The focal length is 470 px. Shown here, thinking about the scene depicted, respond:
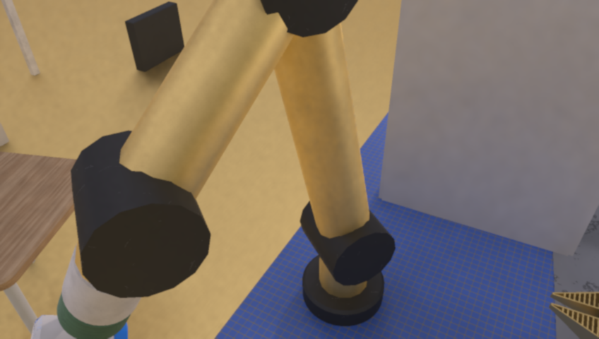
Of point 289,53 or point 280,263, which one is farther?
point 280,263

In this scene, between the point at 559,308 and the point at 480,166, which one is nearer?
the point at 559,308

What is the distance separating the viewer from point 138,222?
12.72 inches

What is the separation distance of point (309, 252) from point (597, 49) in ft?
1.607

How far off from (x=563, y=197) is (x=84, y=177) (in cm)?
66.0

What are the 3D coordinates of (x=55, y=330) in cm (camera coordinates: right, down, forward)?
(-26.3, 17.4, 51.1)

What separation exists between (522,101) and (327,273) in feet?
1.179

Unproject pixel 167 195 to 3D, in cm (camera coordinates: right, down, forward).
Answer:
(-9.3, 1.8, 33.4)

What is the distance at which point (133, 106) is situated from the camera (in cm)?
245.6

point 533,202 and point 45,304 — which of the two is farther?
point 45,304

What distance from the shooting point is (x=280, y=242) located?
1.692 metres

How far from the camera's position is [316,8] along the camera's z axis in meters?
0.374

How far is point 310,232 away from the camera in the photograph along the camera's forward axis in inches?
24.87

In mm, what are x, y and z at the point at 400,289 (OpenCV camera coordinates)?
(153, 181, 719)

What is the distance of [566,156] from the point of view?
67.2cm

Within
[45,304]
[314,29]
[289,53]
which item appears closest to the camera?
[314,29]

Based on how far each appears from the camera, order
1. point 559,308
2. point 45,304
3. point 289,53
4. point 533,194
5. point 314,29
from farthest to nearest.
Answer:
point 45,304 → point 533,194 → point 559,308 → point 289,53 → point 314,29

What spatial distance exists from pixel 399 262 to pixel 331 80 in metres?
0.416

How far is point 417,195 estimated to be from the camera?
833 millimetres

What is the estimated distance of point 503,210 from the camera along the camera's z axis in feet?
2.524

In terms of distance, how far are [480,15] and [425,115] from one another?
17.2cm

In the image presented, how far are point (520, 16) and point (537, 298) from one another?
0.404 meters

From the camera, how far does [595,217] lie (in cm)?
83.1
